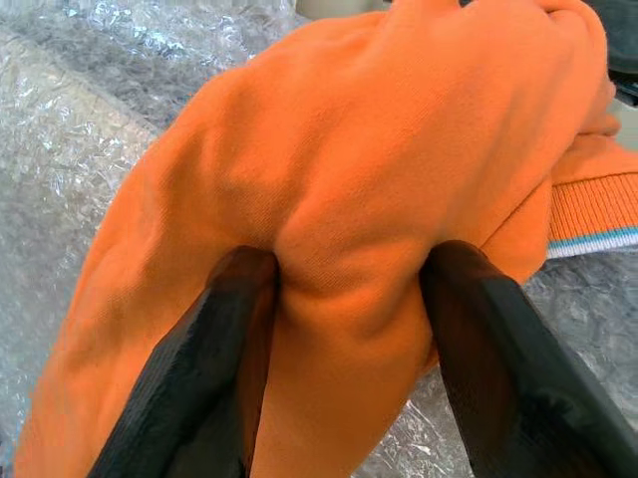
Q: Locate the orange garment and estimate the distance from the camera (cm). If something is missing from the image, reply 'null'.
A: (339, 198), 8.0cm
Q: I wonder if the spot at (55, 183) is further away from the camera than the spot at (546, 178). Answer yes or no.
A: Yes
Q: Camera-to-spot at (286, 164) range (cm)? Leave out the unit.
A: 8.3
